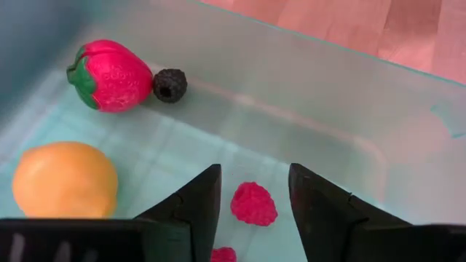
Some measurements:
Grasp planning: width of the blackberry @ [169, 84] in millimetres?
24
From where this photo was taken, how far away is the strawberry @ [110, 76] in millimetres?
136
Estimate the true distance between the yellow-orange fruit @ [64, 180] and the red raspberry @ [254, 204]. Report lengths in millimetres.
95
